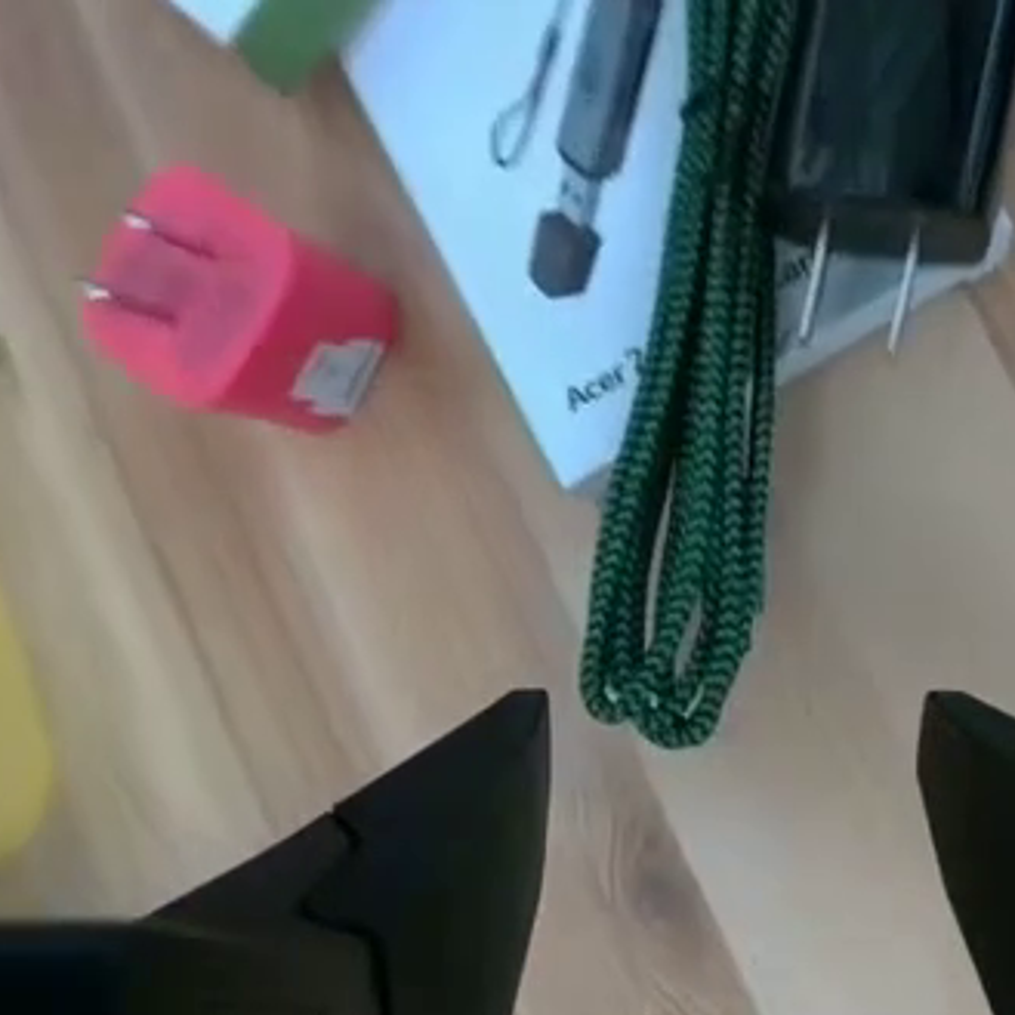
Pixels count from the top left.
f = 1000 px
Trimming a strip off just one side edge, which side, right or left, would you crop to cut out the black charger plug at (908,72) but keep the small pink charger plug at (245,322)? Answer in JSON.
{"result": "right"}
If this shot were printed on clear film and looked at from the front, would the small pink charger plug at (245,322) appear on the right or left of the black charger plug at (908,72)? Answer in JSON.
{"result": "left"}
